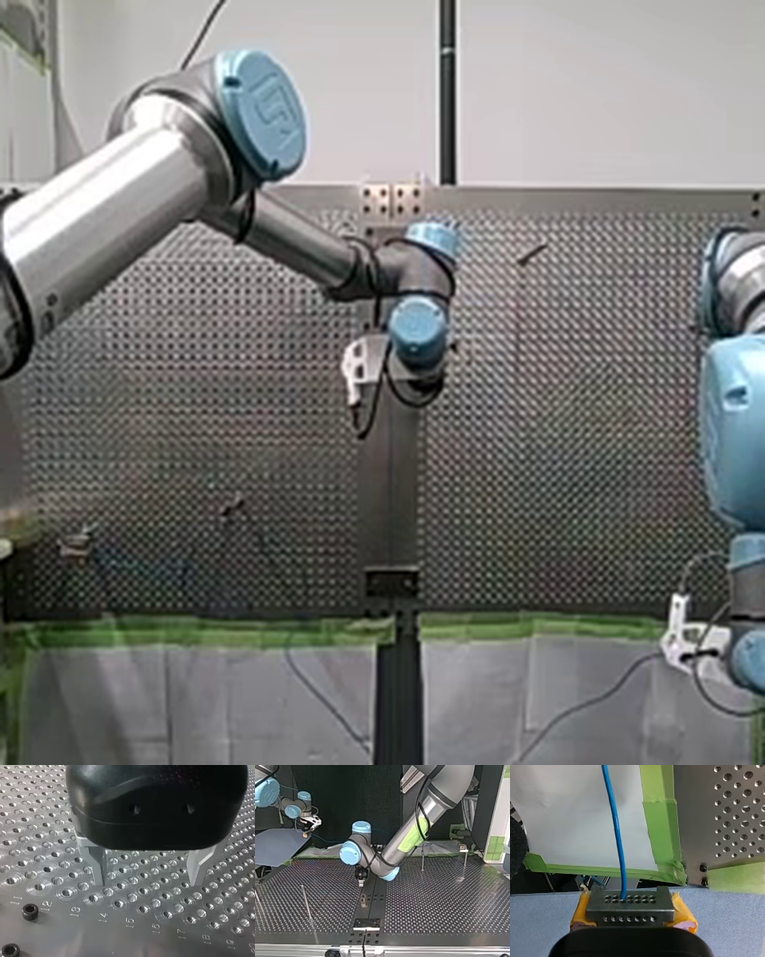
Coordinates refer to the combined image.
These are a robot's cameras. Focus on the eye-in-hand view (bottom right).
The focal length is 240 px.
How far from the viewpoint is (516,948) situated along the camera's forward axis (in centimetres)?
55.2

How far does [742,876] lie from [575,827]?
0.857 ft

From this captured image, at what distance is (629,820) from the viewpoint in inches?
13.48

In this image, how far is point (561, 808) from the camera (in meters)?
0.378

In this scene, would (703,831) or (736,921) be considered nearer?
(703,831)

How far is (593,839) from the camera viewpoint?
0.392m

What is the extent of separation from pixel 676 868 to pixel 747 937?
19.6 cm

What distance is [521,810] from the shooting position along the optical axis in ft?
1.403

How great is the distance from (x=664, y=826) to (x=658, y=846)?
3.8 centimetres

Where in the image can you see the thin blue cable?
(617, 833)

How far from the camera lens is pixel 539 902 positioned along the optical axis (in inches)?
17.93

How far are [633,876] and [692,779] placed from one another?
206 mm

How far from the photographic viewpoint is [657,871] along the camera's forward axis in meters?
0.405

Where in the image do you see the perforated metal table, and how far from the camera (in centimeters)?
(743, 812), 28.8 centimeters

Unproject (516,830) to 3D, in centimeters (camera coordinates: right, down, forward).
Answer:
(-22.8, -5.8, 44.6)

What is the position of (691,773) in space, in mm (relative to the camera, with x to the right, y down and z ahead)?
(59, -97, 274)

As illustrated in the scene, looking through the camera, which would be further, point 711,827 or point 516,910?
point 516,910

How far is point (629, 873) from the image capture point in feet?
1.403

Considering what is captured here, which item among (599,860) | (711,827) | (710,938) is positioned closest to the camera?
(711,827)
